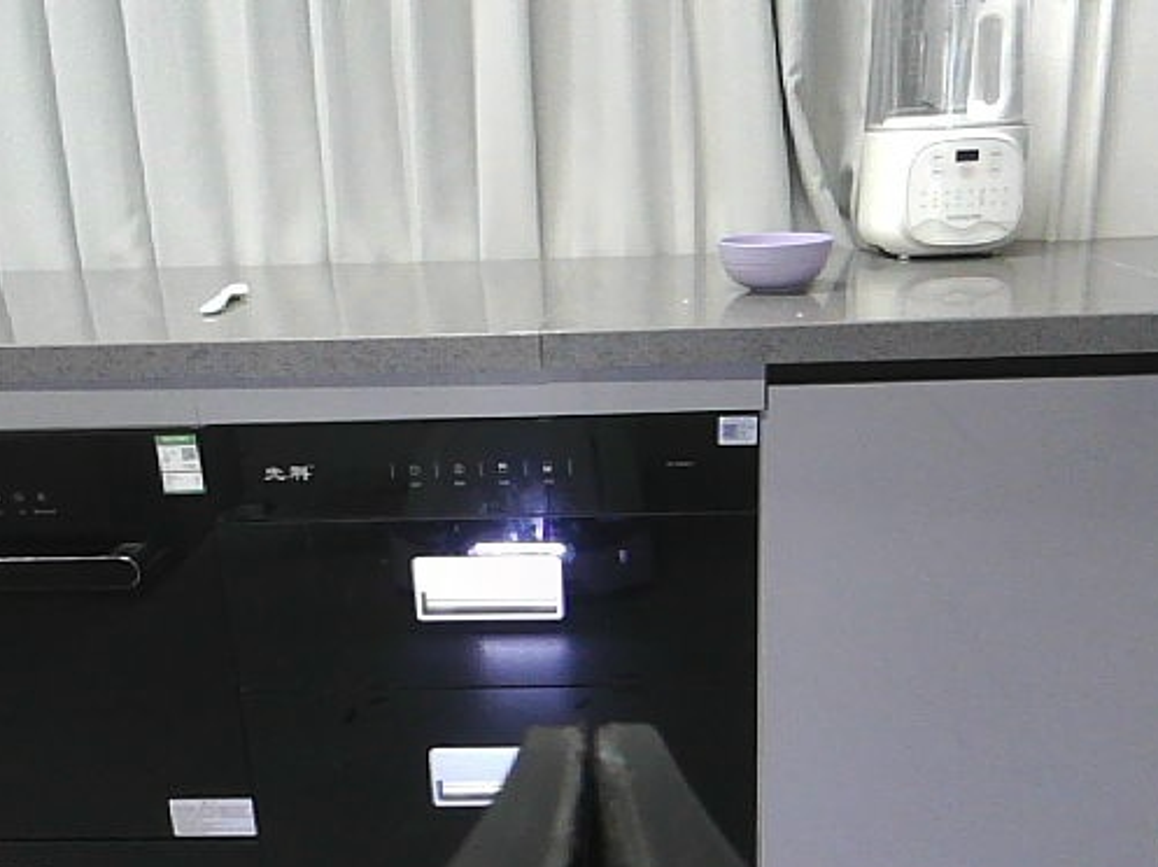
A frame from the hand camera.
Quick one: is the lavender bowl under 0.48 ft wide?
yes
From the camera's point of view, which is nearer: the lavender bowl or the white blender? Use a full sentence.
Comparing how far the lavender bowl and the white blender are from the camera, the nearer is the lavender bowl.
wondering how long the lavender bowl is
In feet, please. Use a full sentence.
The longest side of the lavender bowl is approximately 0.4 ft.
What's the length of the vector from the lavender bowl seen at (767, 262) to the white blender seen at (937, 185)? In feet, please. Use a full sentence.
A string stretched from the lavender bowl seen at (767, 262) to the white blender seen at (937, 185) would measure 1.1 ft.
